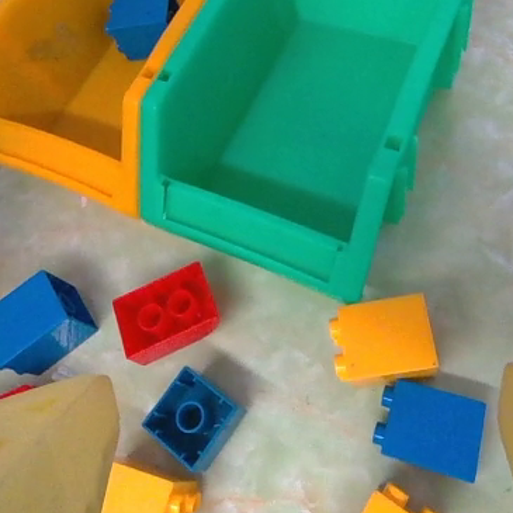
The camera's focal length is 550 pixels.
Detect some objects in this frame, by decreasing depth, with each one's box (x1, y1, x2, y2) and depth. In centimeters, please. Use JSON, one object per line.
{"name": "red toy block", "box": [112, 263, 219, 365], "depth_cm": 26.6}
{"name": "blue toy block", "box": [142, 367, 245, 472], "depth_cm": 24.8}
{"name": "yellow toy block", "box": [329, 294, 439, 384], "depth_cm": 23.3}
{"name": "blue toy block", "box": [372, 379, 486, 482], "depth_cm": 22.7}

